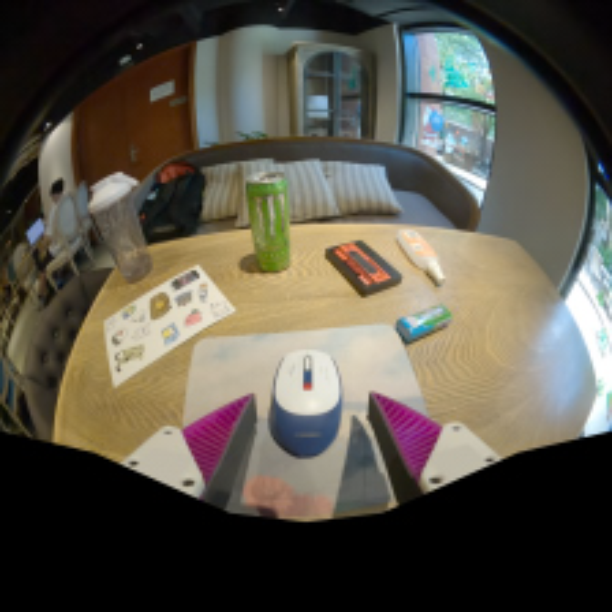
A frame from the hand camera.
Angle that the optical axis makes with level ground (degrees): 46
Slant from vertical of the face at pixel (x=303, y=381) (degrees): 83
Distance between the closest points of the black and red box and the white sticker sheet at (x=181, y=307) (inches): 6.7
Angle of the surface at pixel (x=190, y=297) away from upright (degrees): 89
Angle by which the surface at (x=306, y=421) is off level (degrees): 32
